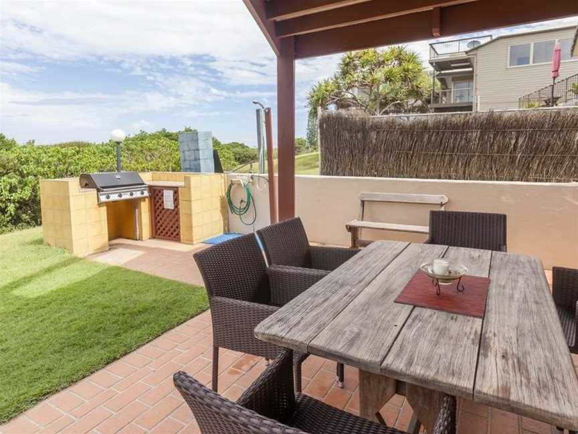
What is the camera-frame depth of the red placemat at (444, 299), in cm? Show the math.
Edge pixels: (397, 295), (485, 310)
True size across the line of sight: about 37.1 cm
Size in pixels = sqrt((485 - 397)^2 + (310 - 295)^2) = 89 px
Focal length: about 380 px
Depth = focal length * true size / size in pixels = 380 * 37.1 / 89 = 158.4 cm
